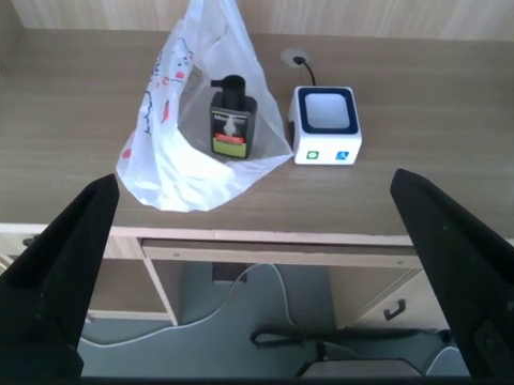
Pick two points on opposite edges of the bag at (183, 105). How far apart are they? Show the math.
Actual size ≈ 23.6 cm
Edges: (162, 51), (223, 204)
Size in pixels = √((223 − 162)² + (204 − 51)²) = 165 px
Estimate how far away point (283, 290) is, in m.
1.151
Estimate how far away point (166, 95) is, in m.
0.440
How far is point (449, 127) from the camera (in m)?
0.600
